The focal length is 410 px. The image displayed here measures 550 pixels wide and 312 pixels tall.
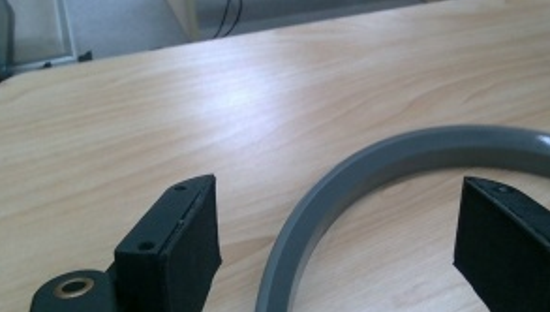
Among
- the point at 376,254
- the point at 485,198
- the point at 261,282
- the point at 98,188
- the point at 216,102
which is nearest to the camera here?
the point at 485,198

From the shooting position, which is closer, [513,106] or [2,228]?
[2,228]

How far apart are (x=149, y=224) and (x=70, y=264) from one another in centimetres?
13.6

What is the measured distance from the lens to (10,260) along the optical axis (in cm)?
18.9

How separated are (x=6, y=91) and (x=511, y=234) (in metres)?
0.309

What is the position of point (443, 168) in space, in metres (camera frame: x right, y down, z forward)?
(0.099, 0.007, 0.233)

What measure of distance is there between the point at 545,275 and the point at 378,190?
0.512ft

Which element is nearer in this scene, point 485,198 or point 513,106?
point 485,198

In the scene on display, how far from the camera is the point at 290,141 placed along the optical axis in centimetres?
24.8

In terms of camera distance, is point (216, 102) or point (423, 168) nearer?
point (423, 168)

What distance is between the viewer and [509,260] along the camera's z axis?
7.4cm

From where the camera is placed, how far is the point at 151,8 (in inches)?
73.67

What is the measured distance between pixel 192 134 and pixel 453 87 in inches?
7.47

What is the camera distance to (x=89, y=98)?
278 mm

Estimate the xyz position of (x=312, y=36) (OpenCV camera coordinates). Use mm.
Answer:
(32, -99, 344)

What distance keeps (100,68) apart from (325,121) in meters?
0.167

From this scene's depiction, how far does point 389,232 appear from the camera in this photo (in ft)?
0.657

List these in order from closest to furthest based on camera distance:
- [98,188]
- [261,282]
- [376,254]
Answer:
[261,282] < [376,254] < [98,188]

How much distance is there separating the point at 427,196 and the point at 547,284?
15.8 centimetres

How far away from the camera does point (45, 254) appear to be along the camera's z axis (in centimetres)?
19.1

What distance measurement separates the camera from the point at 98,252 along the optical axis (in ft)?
0.630

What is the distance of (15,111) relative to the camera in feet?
0.876

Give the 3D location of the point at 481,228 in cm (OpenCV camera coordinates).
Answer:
(4.4, 1.5, 8.4)
